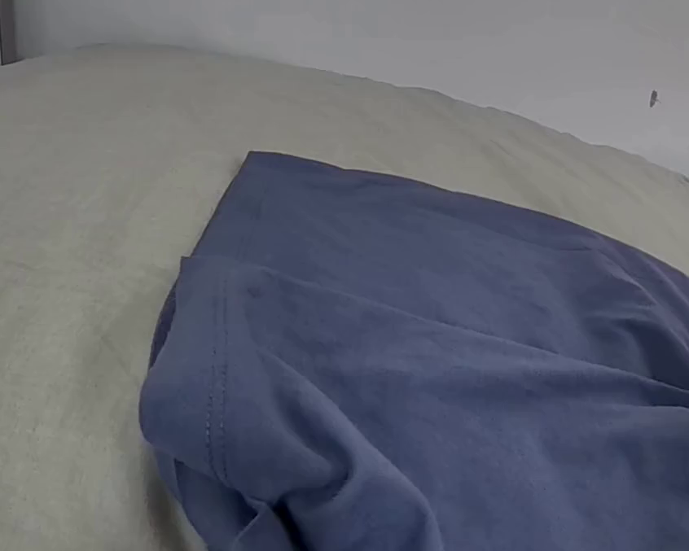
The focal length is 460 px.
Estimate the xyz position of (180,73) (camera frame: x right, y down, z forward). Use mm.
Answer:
(-215, -293, 592)

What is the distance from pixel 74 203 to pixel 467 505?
0.240m

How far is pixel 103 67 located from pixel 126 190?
0.523 m

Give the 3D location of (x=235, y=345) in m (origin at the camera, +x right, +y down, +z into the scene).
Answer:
(-0.033, 0.021, 0.135)

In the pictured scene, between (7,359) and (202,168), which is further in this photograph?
(202,168)

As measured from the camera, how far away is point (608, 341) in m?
0.211

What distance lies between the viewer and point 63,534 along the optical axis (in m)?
0.088

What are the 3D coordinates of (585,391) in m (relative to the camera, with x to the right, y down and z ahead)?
(0.100, 0.042, 0.171)

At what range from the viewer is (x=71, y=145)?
300 mm

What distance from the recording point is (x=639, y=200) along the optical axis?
1.822 ft

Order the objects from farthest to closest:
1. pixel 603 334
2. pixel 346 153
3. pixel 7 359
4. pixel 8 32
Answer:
1. pixel 8 32
2. pixel 346 153
3. pixel 603 334
4. pixel 7 359

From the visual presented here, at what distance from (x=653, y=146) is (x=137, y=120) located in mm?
1240

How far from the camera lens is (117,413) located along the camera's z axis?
4.88 inches

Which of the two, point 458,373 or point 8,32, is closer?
point 458,373

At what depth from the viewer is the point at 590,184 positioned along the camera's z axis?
0.524 meters

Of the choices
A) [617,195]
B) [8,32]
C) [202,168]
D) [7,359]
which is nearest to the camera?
[7,359]

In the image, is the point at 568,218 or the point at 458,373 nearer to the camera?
the point at 458,373

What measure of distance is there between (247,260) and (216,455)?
0.355 feet

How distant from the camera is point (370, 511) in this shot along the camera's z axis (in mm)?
101

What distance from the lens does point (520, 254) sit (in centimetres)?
26.5

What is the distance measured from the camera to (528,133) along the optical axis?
28.72 inches

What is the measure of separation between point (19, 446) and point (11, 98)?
498 mm

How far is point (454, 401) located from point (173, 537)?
0.099 meters
